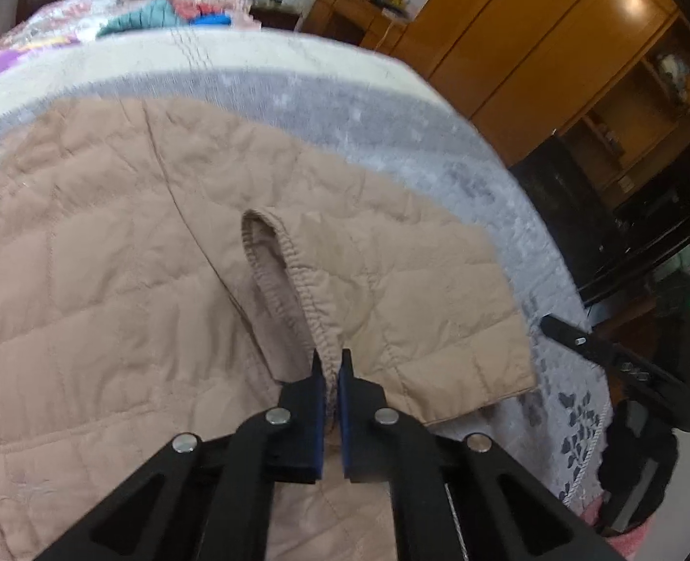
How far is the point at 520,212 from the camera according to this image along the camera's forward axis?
39.0 cm

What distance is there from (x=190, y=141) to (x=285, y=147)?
0.07 meters

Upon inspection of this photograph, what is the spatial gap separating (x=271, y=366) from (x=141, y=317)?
6.8 cm

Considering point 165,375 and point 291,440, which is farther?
point 165,375

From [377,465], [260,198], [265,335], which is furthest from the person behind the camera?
[260,198]

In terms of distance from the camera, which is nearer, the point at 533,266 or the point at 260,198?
the point at 260,198

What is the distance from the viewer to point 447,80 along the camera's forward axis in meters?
1.38

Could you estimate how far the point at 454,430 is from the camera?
0.17 m

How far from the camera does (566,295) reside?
35.5 cm

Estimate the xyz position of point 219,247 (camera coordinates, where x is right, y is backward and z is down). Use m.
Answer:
(-0.068, -0.150, -0.018)

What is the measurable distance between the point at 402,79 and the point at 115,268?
1.766 ft

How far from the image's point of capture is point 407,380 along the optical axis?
135 mm

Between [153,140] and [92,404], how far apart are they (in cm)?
17.7

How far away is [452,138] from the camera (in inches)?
15.39

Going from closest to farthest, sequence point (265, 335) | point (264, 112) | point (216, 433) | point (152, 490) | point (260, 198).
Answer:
1. point (152, 490)
2. point (216, 433)
3. point (265, 335)
4. point (260, 198)
5. point (264, 112)

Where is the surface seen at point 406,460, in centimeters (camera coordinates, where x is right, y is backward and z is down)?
(1.6, -6.2, 4.4)

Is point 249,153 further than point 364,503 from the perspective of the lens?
Yes

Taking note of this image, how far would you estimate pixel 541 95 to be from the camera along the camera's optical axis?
3.313 feet

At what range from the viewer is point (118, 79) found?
173mm

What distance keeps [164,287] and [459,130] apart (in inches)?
19.19

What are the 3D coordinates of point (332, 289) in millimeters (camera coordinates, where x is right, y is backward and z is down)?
(-6, -134, 4)

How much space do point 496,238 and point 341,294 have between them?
24.8 cm

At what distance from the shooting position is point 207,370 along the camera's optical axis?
0.12 metres
